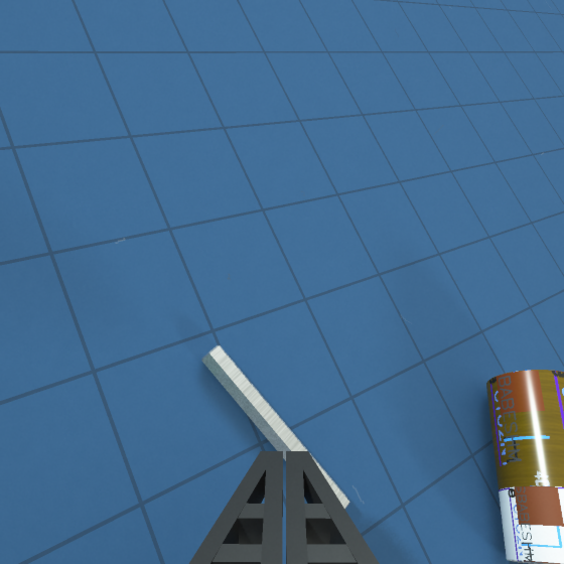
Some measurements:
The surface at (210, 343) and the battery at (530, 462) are 9 centimetres apart.
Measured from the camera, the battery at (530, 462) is 14 centimetres away.
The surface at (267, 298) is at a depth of 14 centimetres.
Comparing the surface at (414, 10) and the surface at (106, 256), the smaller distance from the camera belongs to the surface at (106, 256).
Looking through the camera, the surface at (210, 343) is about 13 centimetres away.
